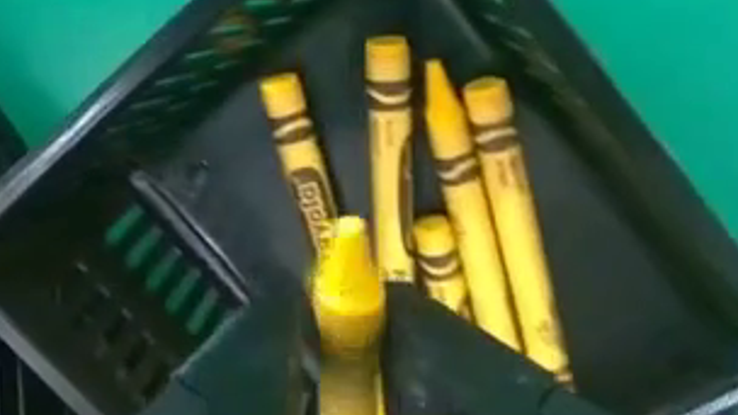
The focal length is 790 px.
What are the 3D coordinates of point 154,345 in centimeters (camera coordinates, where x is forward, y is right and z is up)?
(16.5, -4.6, -3.0)

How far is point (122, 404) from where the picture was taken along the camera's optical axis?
0.152 metres

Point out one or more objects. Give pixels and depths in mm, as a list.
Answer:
- yellow crayon [341,316]: 91 mm

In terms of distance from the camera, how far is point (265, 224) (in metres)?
0.183

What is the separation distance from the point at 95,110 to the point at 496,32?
7.7 centimetres

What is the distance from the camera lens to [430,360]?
8.4cm

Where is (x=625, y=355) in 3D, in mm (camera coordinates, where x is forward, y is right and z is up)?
(187, 57, -33)

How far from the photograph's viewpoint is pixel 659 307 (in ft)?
0.594

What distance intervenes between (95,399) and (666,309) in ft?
0.401

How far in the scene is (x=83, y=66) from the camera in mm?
176

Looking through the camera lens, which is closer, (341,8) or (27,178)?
(27,178)

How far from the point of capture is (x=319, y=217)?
0.176m

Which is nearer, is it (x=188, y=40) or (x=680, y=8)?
(x=188, y=40)

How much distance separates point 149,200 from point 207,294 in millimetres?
26

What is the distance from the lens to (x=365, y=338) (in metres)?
0.093

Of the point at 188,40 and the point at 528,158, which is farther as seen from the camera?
the point at 528,158

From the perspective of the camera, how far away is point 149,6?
0.552ft

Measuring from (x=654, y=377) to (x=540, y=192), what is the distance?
2.05 inches
